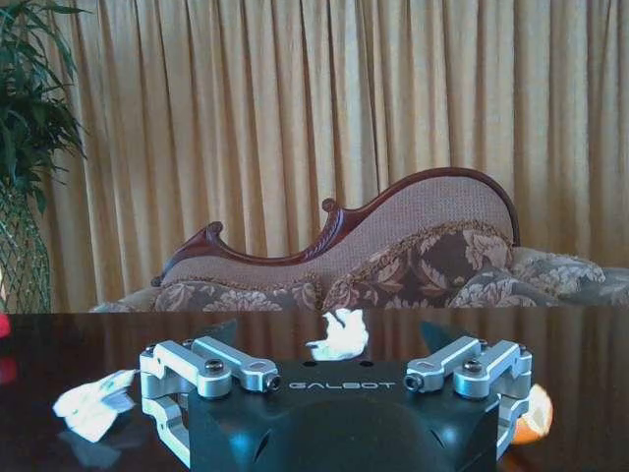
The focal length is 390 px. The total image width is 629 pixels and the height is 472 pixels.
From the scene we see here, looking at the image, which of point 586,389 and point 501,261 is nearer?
point 586,389

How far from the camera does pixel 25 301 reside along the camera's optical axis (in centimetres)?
199.4

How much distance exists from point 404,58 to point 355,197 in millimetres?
835

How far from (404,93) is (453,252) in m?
1.181

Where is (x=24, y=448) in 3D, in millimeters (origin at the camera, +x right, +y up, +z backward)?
(-223, -165, -297)

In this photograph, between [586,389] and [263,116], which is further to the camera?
[263,116]

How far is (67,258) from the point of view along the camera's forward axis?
8.345 feet

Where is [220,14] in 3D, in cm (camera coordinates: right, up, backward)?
(-53.1, 132.9, -226.2)

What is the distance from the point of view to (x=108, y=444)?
295 mm

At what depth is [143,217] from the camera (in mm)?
2471

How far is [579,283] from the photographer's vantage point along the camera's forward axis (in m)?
1.019

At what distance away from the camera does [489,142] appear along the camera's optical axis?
7.101 feet

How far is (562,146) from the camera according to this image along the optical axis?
2114 mm

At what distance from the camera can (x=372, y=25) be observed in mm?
2154

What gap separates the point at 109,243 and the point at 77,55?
119.4 cm

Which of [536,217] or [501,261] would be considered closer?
[501,261]

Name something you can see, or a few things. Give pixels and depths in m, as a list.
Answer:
- white scrap [339, 334]: 0.435 m

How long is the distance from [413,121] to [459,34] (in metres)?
0.520
